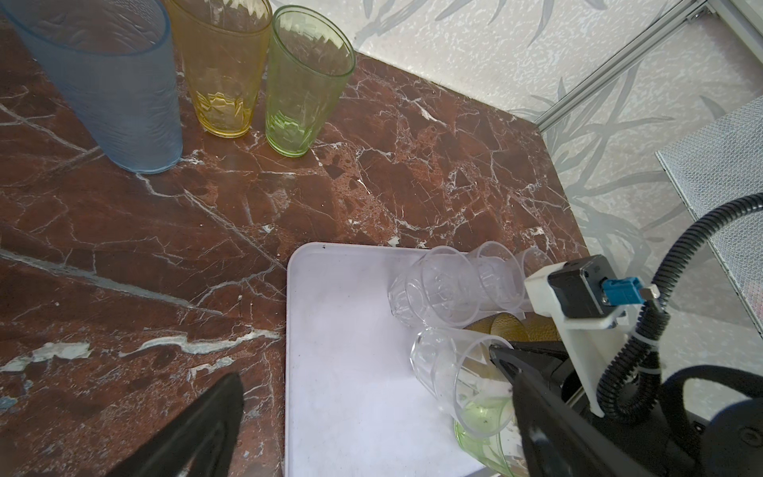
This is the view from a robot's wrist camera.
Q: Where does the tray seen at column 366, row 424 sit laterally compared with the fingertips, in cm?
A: 1.2 to the left
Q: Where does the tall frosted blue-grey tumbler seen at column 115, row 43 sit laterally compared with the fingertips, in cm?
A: 21.5 to the left
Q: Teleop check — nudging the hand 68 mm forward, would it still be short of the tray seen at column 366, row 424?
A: yes
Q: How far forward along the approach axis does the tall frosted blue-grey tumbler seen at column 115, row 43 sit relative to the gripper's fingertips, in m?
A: 0.205
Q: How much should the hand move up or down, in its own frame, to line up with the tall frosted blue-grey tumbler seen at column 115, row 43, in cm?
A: 12.2 up
